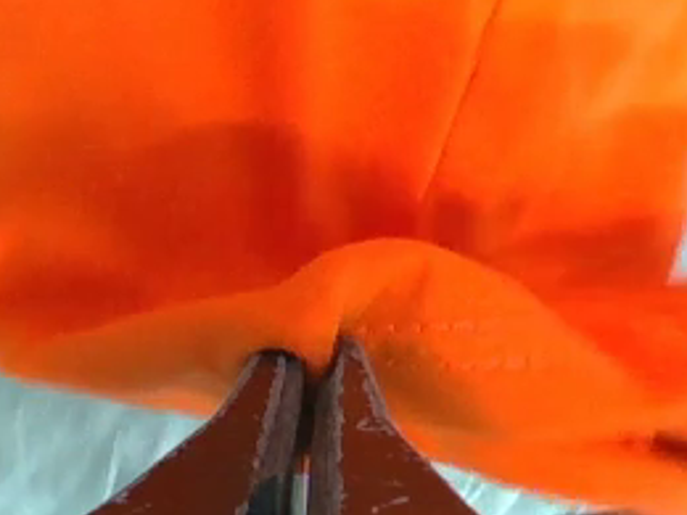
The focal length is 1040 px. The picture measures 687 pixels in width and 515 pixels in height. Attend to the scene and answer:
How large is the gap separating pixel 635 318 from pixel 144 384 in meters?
0.12

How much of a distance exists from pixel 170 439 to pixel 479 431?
89mm

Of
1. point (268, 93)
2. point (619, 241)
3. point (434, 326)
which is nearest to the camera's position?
point (434, 326)

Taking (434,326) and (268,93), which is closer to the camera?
(434,326)

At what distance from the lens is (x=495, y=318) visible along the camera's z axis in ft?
0.62

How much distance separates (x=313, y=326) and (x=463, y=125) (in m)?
0.10

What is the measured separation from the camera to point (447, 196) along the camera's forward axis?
9.38 inches

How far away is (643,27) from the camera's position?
248 millimetres

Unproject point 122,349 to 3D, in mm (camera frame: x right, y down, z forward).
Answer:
(-38, 16, 181)

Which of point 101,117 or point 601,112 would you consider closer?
point 101,117

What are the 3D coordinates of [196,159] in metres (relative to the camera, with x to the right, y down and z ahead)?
(-0.029, -0.019, 0.202)

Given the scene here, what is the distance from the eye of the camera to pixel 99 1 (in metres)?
0.18

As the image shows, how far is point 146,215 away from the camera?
0.665 ft

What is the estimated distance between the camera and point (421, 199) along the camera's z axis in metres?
0.23

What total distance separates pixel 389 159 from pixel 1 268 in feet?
0.27

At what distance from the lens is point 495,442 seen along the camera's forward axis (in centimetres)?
20.1

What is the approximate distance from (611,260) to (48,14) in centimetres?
16.2

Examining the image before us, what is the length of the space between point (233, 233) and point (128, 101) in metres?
0.04

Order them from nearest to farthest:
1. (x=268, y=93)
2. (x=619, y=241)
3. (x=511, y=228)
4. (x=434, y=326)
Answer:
(x=434, y=326) → (x=268, y=93) → (x=511, y=228) → (x=619, y=241)

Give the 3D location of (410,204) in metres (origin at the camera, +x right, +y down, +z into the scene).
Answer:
(0.015, -0.012, 0.231)

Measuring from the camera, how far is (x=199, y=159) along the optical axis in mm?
203

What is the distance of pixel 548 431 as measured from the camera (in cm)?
20.5

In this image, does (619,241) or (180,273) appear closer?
(180,273)
